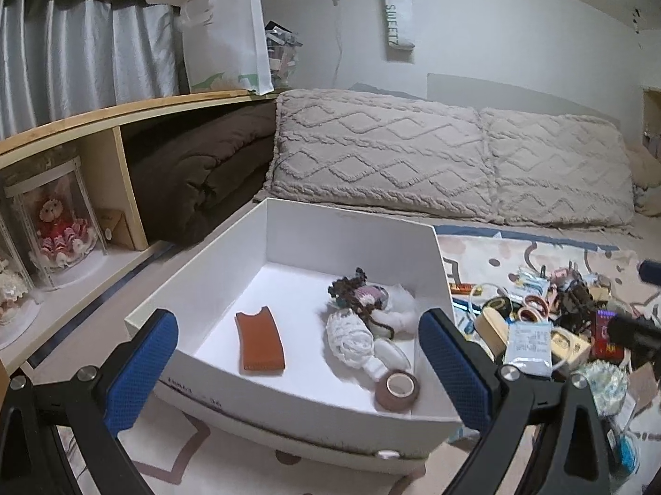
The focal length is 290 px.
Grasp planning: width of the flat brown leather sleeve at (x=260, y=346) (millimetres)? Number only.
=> 49
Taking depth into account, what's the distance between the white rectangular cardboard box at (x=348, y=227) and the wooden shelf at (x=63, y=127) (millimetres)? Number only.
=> 467
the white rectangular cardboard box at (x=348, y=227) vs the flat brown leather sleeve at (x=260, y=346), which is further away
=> white rectangular cardboard box
